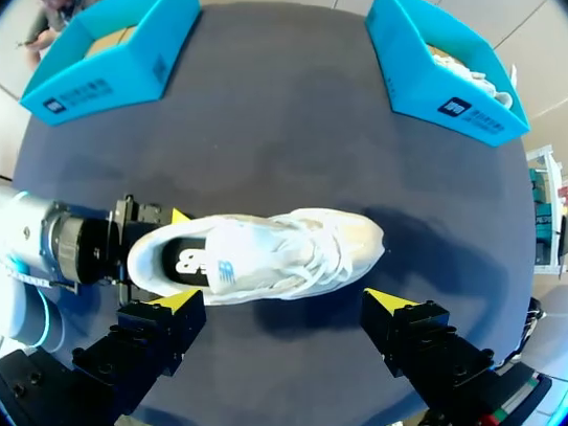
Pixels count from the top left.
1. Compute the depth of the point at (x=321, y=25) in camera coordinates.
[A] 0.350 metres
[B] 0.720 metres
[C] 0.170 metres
[A] 0.350 metres
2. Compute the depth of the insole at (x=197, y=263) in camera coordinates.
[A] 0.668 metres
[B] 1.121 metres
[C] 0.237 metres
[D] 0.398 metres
[C] 0.237 metres
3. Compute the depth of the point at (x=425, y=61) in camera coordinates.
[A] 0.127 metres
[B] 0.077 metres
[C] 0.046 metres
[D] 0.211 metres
[D] 0.211 metres
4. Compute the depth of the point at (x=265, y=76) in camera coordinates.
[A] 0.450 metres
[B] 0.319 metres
[B] 0.319 metres
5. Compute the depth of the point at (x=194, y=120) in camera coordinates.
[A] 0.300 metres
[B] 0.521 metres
[A] 0.300 metres
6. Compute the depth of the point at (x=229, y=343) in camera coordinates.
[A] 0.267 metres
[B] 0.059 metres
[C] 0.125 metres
[A] 0.267 metres
